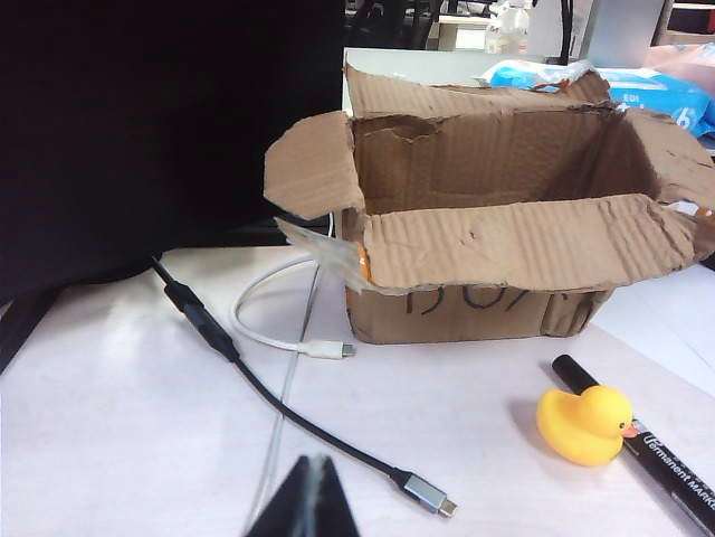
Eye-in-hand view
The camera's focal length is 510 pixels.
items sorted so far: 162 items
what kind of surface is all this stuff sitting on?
it's all on a pale, whitish tabletop or desk.
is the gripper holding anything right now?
no, it doesn't look like the gripper is holding anything.
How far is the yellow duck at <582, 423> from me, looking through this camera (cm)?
Depth: 27.9 centimetres.
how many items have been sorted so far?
162 items have been sorted so far.
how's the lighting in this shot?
it's brightly lit, with some pale areas looking a bit washed out.
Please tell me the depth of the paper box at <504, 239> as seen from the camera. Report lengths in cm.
I'd say 26.5 centimetres.
